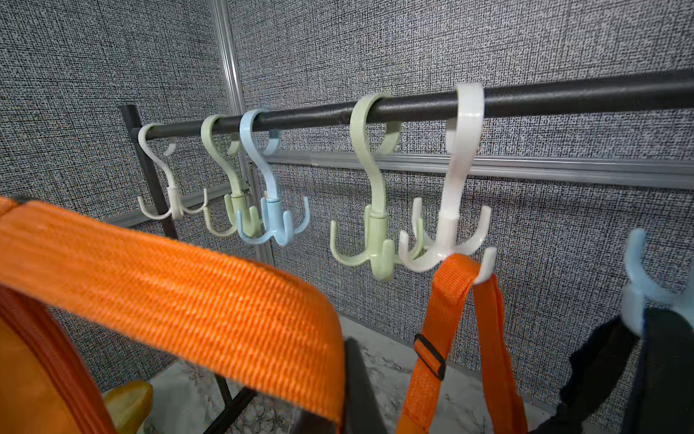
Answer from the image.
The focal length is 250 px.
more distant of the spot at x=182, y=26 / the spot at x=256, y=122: The spot at x=182, y=26
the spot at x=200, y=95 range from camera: 730 millimeters
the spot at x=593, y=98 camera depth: 125 millimeters
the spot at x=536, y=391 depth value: 572 millimeters
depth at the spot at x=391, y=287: 717 millimeters
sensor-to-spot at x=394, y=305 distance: 733 millimeters
